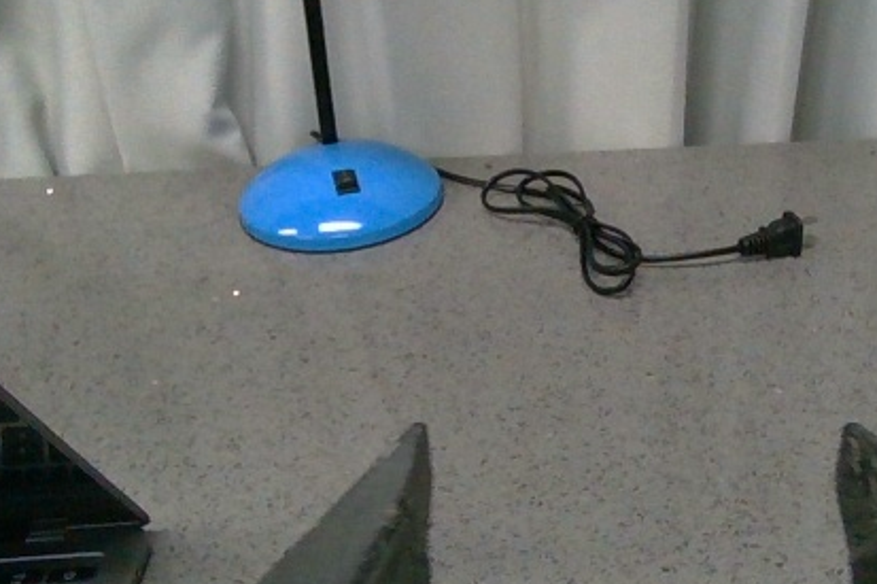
Input: Where does the laptop sit laterally compared with the fingertips? (Unit: m)
Output: 0.223 left
Input: How far forward must the end effector still travel before its fingertips come level with the laptop? (Unit: m)
Output: 0.151
Input: Along the gripper's own up/down axis, how far is the laptop from the gripper's pointing line? (Unit: m)
Output: 0.199 down
